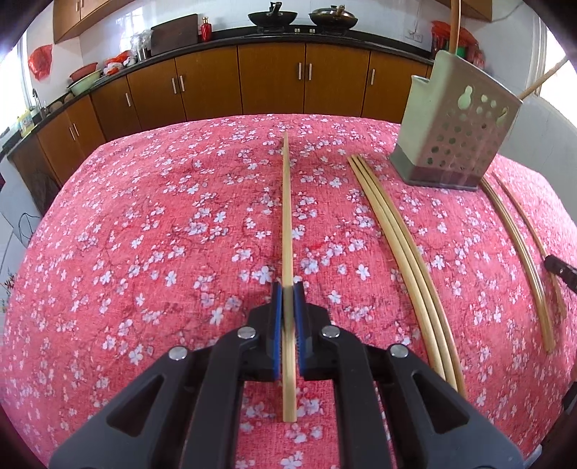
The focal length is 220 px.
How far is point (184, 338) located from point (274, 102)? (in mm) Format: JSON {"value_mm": 1358}
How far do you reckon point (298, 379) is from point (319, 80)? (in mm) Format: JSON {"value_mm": 1373}
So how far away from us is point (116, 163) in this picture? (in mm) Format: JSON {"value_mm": 228}
